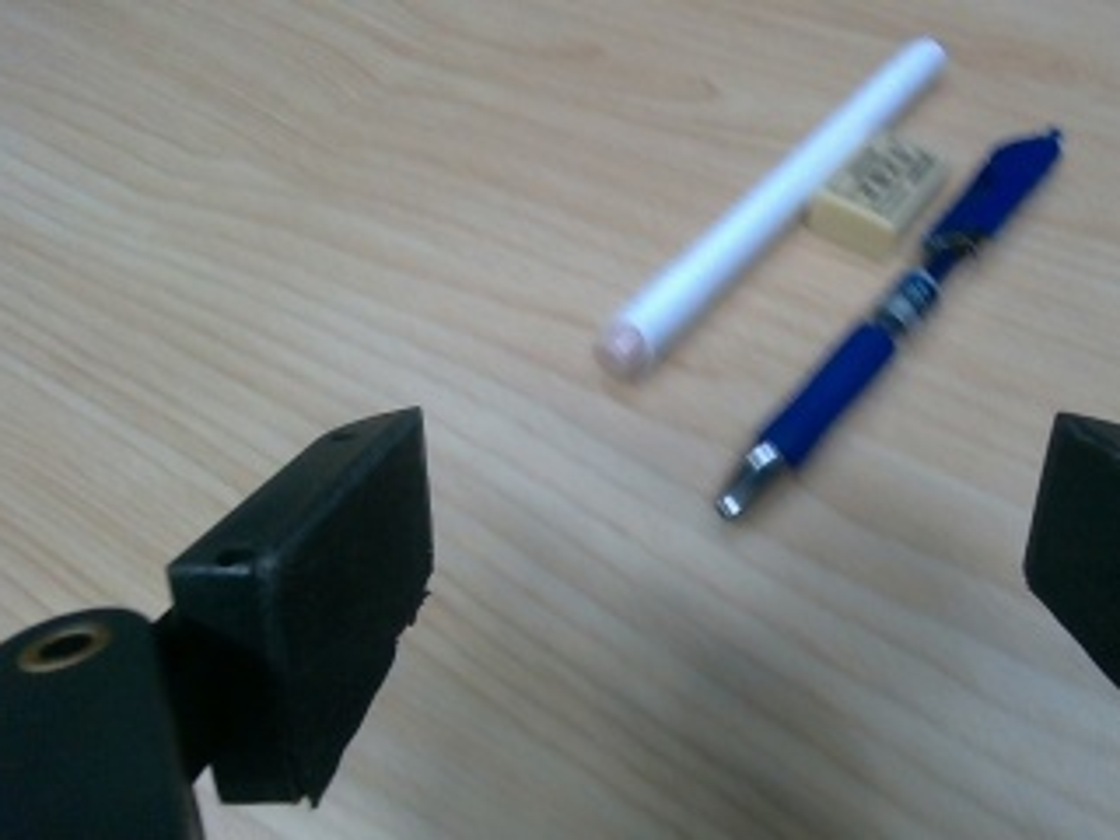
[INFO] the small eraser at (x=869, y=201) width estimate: 21 mm
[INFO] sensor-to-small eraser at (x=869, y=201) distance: 182 mm
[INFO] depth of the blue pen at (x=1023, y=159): 196 mm
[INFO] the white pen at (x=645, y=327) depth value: 165 mm
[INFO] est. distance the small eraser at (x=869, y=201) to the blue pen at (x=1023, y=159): 48 mm
